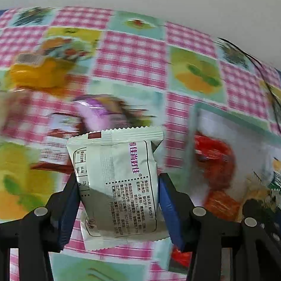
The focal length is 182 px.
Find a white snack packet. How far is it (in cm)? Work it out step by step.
Pixel: (119, 181)
Edge pixels: (78, 185), (157, 183)
Apparent size = √((157 - 78)² + (185 - 183)²) = 79 px
Real size ≈ 4.9 cm
Depth = focal length × real size / apparent size = 182 × 4.9 / 79 = 11.3 cm
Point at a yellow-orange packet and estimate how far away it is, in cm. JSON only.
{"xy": [36, 72], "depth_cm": 22.6}
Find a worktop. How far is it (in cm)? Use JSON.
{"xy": [134, 57], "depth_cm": 29.9}
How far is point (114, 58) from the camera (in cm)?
29.5
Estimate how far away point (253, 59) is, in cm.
35.7
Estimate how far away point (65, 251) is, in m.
0.173
